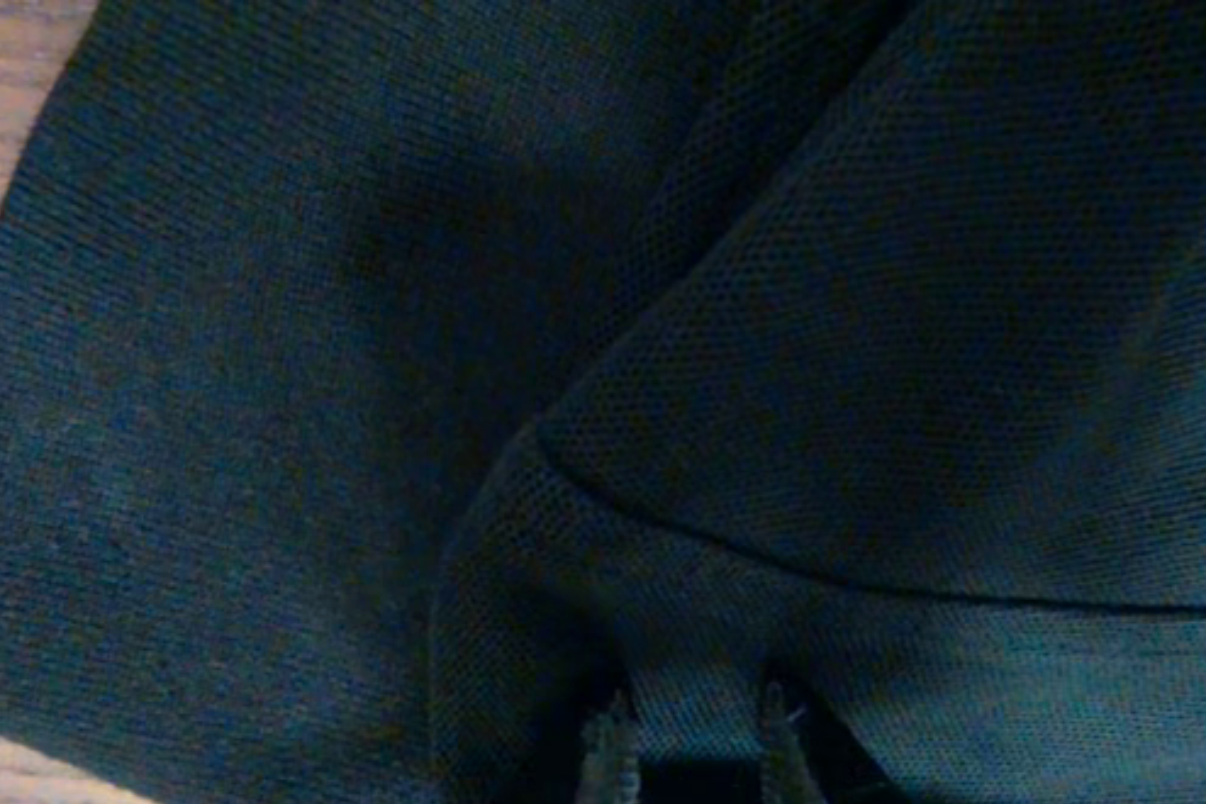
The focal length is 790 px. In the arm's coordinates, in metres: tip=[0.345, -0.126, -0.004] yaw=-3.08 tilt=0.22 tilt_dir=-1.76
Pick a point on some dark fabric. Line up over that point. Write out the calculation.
Dark fabric: pixel (678, 344)
Going straight down, the gripper lands at: (688, 701)
Offset right in the picture: about -0.001 m
Offset up in the picture: about 0.045 m
Picture right, in the arm's axes = (cos(yaw), sin(yaw)) = (cos(-3.08), sin(-3.08)) = (-0.998, -0.062)
Picture up, in the arm's axes = (-sin(yaw), cos(yaw)) = (0.062, -0.998)
Move = offset right * picture right + offset up * picture up = -0.001 * (-0.998, -0.062) + 0.045 * (0.062, -0.998) = (0.004, -0.045) m
New position = tip + move = (0.345, -0.126) + (0.004, -0.045) = (0.349, -0.171) m
Distance to move = sqrt(0.004^2 + (-0.045)^2) = 0.045 m
Lined up already (within 0.02 m)? 0.045 >= 0.02, so no
